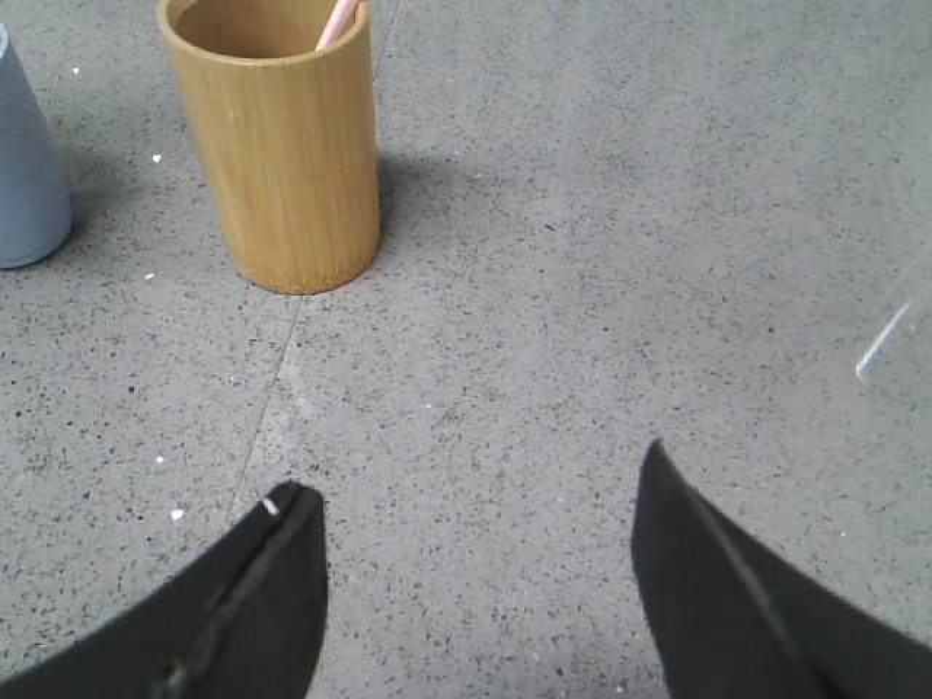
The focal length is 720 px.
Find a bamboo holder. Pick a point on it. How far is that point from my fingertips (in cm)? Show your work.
Where the fingertips would meet: at (479, 529), depth ≈ 11.7 cm
Bamboo holder: at (280, 109), depth ≈ 27.7 cm
Forward = object depth - fingertip depth = 27.7 - 11.7 = 16.0 cm
Right of the fingertips ≈ -7.3 cm
Down from the fingertips ≈ -11.8 cm
Distance = sqrt(forward^2 + right^2 + down^2) = sqrt(16.0^2 + (-7.3)^2 + (-11.8)^2) = 21.2 cm
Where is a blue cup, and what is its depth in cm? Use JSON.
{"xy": [34, 185], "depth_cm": 33.9}
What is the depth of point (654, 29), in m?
0.53
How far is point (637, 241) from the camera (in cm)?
39.8
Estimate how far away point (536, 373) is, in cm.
34.2
